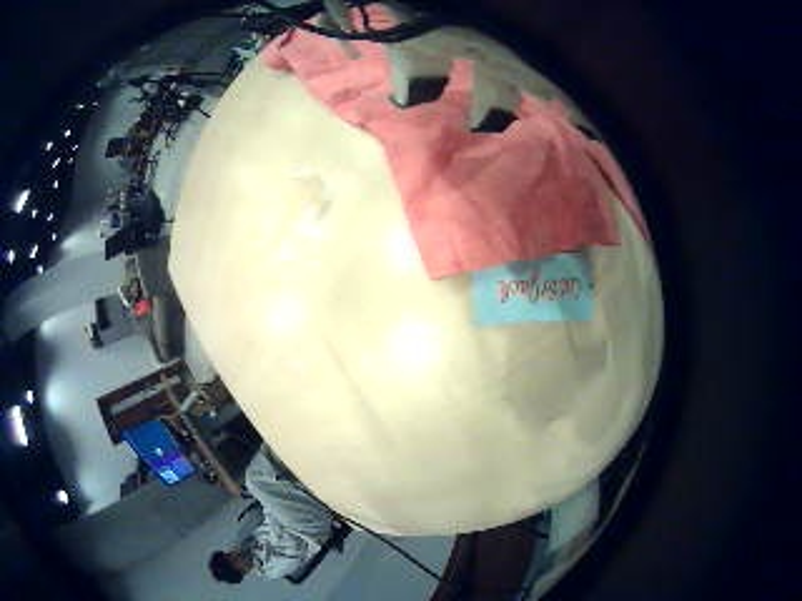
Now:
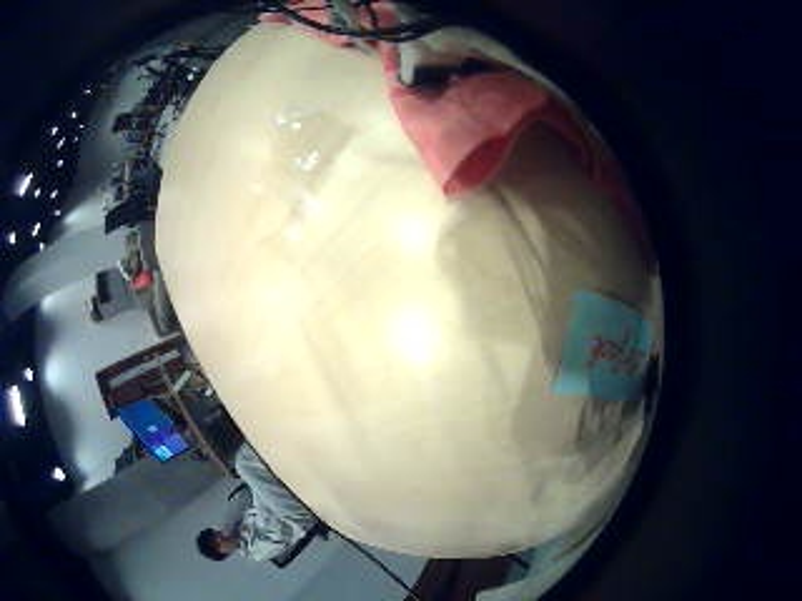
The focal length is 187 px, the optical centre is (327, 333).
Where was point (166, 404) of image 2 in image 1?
[172, 425]
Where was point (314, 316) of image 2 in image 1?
[324, 302]
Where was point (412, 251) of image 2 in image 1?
[377, 254]
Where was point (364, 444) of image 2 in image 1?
[367, 396]
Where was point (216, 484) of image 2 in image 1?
[225, 506]
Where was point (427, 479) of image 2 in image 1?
[420, 419]
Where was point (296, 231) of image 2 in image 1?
[310, 249]
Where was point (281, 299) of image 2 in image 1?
[300, 294]
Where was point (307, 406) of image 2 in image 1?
[321, 376]
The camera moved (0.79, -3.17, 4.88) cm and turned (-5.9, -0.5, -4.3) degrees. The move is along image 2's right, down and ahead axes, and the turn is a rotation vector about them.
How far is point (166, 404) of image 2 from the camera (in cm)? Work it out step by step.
In image 1: (172, 425)
Lens distortion: too large to triangulate
Depth: about 103.5 cm
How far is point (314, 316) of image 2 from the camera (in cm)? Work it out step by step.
In image 1: (324, 302)
Lens distortion: small
Corrected for the turn = (324, 302) rotated by (5.9, 0.5, 4.3) degrees = (329, 282)
Disparity in y = 282 - 316 = -34 px
Pixels from centre = 282 - 333 = -51 px
Depth = (focal length * move down - pixels from centre * move ahead) / disparity = (187 * (-3.17) - (-51) * 4.88) / (-34) = (-592.79 - (-248.88)) / (-34) = -343.91 / (-34) = 10.1 cm
